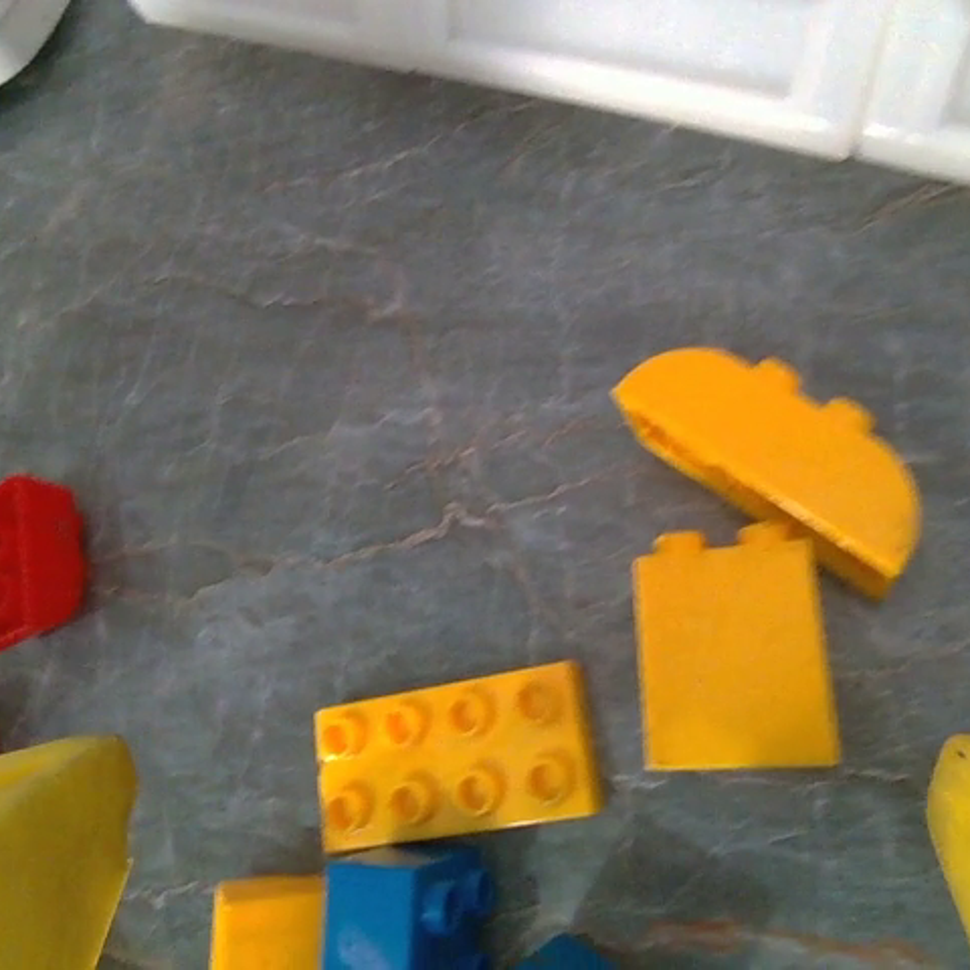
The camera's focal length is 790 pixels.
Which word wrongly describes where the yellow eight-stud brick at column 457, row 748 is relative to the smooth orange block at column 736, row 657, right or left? right
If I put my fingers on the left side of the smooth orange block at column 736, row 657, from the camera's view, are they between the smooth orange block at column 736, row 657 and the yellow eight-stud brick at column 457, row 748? yes
